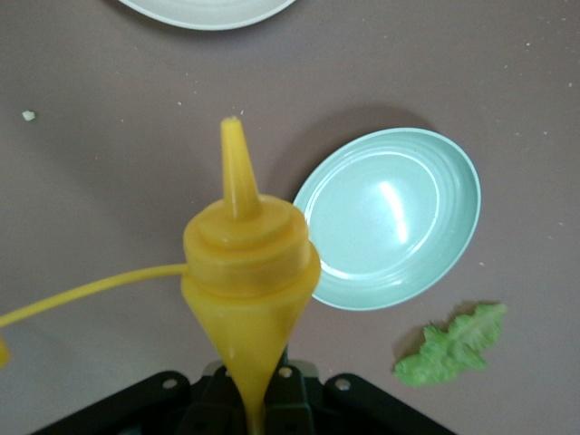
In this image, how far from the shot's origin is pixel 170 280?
348 mm

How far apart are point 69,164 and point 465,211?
36.4 cm

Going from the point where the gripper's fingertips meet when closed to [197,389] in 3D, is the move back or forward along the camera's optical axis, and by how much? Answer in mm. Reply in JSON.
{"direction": "back", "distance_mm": 48}

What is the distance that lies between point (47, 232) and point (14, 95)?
0.113 metres

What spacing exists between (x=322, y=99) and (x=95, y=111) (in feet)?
0.584

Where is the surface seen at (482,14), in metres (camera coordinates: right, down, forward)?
(0.157, -0.169, 0.286)

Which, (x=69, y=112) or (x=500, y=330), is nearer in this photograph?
(x=69, y=112)

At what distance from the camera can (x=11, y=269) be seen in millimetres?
311

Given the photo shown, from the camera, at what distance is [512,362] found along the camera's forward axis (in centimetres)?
53.7

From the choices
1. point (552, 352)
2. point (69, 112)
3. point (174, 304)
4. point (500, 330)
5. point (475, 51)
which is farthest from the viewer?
point (552, 352)

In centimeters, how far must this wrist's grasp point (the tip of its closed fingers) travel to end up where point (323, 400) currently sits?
5.9

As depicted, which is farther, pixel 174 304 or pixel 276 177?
pixel 174 304

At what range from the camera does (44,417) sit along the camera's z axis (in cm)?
40.3

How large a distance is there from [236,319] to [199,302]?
0.034ft

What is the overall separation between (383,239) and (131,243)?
248 millimetres

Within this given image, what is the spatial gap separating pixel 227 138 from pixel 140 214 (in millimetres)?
109

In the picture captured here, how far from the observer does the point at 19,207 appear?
0.287 m

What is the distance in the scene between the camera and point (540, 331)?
512mm

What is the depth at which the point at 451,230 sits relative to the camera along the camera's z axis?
37.0 centimetres

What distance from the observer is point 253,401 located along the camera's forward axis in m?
0.112

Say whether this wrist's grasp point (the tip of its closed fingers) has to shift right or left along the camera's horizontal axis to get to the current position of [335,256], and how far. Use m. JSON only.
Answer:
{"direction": "right", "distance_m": 0.056}

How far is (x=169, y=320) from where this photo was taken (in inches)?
14.61

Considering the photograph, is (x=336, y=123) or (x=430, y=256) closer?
(x=336, y=123)

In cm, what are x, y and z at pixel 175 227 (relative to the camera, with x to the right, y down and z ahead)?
(-10.8, 0.8, 32.3)

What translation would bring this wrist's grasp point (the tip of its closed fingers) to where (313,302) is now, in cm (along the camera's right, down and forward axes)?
(3.4, 3.5, 23.5)

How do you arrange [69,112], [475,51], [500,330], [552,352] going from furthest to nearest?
[552,352], [500,330], [475,51], [69,112]

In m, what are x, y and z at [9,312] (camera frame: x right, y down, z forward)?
(-0.268, 0.088, 0.330)
